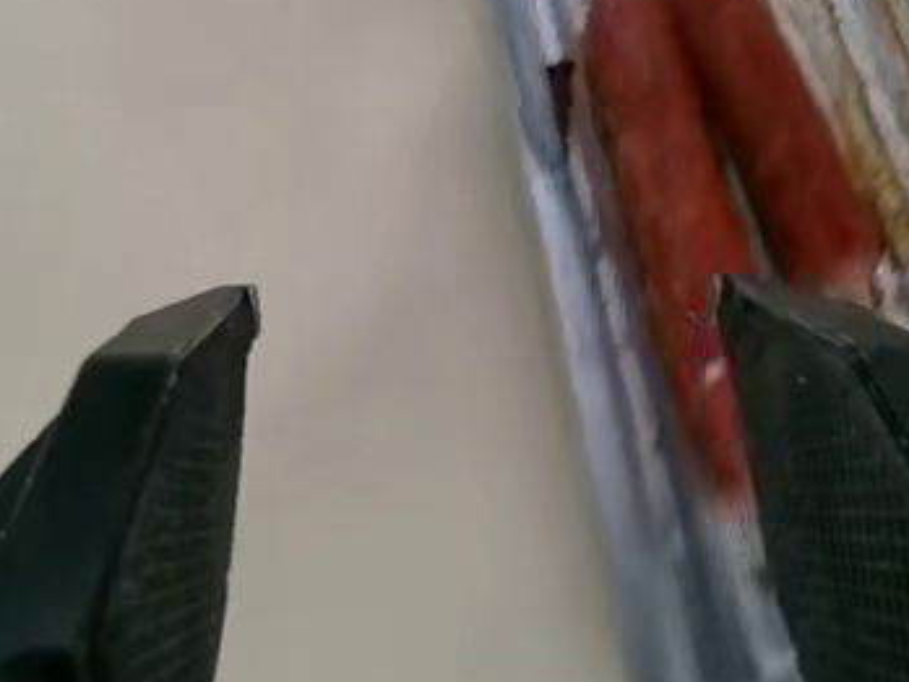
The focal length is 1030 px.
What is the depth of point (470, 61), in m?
0.215
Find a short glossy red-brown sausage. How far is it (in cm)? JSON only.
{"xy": [683, 225], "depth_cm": 17.8}
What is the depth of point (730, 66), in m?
0.191
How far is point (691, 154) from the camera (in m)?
0.184
